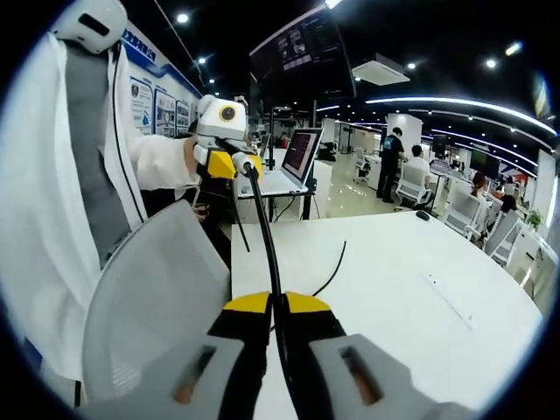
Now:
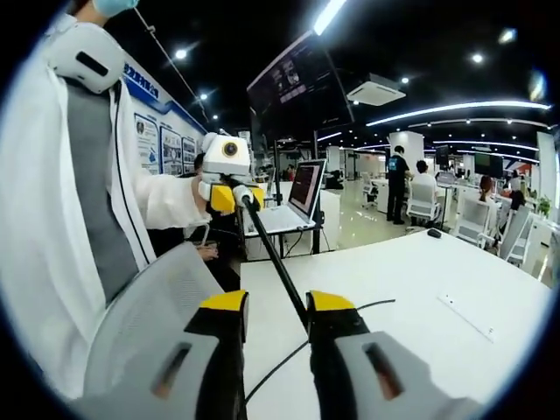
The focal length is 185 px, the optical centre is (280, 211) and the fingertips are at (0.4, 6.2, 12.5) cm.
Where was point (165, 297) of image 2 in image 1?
[159, 258]
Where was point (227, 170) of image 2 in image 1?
[222, 134]
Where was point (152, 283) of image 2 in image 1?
[147, 244]
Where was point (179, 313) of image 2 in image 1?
[173, 274]
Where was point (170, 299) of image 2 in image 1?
[164, 259]
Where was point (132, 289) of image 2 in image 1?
[127, 249]
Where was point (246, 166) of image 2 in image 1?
[242, 131]
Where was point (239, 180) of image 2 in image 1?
[235, 145]
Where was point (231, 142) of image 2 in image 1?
[229, 106]
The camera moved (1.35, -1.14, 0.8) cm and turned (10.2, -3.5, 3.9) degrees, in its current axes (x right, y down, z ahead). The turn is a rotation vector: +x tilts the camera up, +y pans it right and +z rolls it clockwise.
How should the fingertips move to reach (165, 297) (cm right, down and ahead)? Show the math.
Same point in image 1: (159, 258)
Lens distortion: too large to triangulate
Depth by eye ≈ 25.5 cm
Right of the camera ≈ -20.1 cm
Down from the camera ≈ 15.2 cm
Offset = (right, down, depth) - fingertips = (-20.1, 15.2, 25.5) - (0.4, 6.2, 12.5) = (-20.5, 9.0, 13.0) cm
Would closing now pinch that exact spot? no
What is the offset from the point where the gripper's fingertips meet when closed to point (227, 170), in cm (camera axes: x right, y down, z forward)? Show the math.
Same point in image 1: (222, 134)
Lens distortion: too large to triangulate
Depth by eye ≈ 28.6 cm
Right of the camera ≈ -8.6 cm
Down from the camera ≈ -6.8 cm
Offset = (right, down, depth) - fingertips = (-8.6, -6.8, 28.6) - (0.4, 6.2, 12.5) = (-9.0, -13.0, 16.1) cm
Would closing now pinch that exact spot? no
